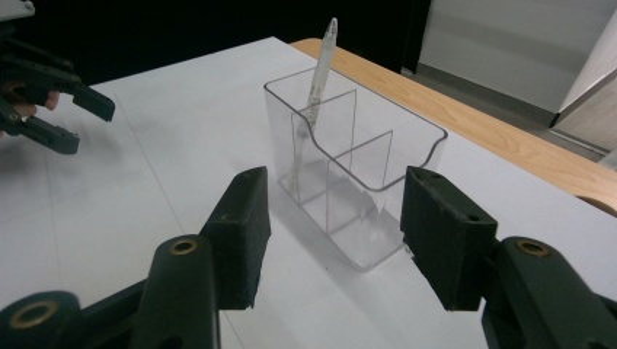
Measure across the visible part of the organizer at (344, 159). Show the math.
Physical size ≈ 10.7 cm
Opposite edges: (309, 212), (371, 92)
Size in the image = √((371 − 309)² + (212 − 92)²) = 135 px
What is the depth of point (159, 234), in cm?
26.7
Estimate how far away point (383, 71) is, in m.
0.525
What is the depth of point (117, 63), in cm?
85.2
